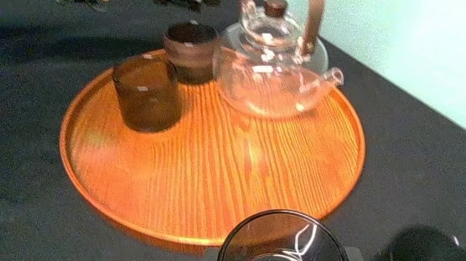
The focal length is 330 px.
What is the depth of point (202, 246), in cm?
26.0
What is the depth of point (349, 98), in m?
0.469
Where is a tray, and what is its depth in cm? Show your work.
Position in the image: (227, 164)
Edge pixels: (59, 149), (358, 176)
Size in pixels = sqrt((358 - 59)^2 + (176 - 149)^2) = 300 px
Physical size ≈ 29.6 cm
Distance from the camera = focal length * physical size / size in pixels = 330 * 29.6 / 300 = 32.6 cm
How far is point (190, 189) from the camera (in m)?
0.316
